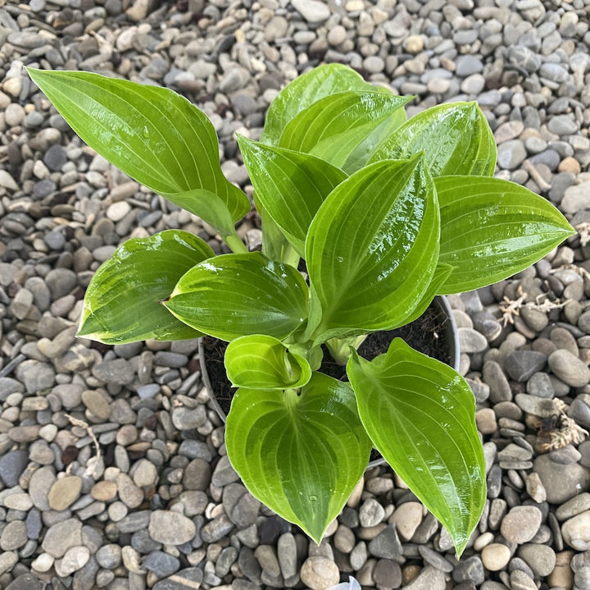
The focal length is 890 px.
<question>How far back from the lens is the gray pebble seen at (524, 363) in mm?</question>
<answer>640</answer>
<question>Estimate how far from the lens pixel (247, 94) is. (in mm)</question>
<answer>786</answer>
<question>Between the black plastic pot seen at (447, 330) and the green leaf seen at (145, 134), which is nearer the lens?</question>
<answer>green leaf</answer>
